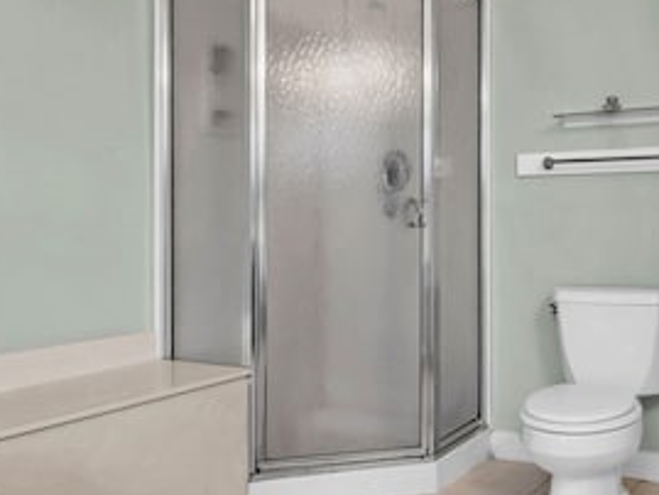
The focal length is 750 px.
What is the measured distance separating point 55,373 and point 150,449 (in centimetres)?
44

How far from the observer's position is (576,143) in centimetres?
275

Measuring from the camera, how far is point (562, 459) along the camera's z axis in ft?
6.74

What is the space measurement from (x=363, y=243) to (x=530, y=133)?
0.81 m

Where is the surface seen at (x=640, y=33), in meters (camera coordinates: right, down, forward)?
(1.16, -0.80, 2.59)

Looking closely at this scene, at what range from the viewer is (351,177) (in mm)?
2731

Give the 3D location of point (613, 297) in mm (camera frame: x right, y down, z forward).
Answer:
(974, 174, 2430)

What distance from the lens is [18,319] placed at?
8.04 feet

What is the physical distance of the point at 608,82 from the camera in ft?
8.76

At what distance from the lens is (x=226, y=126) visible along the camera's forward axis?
107 inches

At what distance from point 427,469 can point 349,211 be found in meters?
0.96

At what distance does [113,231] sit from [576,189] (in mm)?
1666

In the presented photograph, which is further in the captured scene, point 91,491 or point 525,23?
point 525,23

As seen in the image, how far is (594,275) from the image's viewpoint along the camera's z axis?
2722 mm

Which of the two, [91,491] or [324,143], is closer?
[91,491]

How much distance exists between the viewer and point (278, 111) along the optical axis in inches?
105

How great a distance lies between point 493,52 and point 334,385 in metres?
1.45

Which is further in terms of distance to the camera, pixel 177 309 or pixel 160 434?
pixel 177 309

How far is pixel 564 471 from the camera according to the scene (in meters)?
2.10

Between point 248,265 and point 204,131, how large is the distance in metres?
0.52

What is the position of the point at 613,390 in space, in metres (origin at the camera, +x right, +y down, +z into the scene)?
(0.91, 0.46, 2.28)
